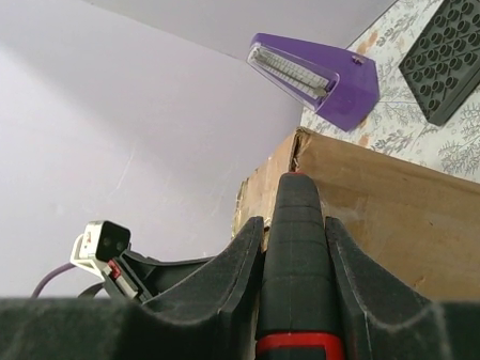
Q: Can you estimate how long the metronome is?
A) 20.9 cm
B) 12.9 cm
A: A
Q: How wide should I open the fingers to get around the metronome?
A) 3.0 cm
B) 10.0 cm
C) 6.7 cm
D) 4.5 cm
A: B
Q: closer one? the box / the metronome
A) the metronome
B) the box
A: B
Q: The metronome at [335, 81] is how far from the box at [461, 239]?
A) 43.0 cm
B) 29.9 cm
A: A
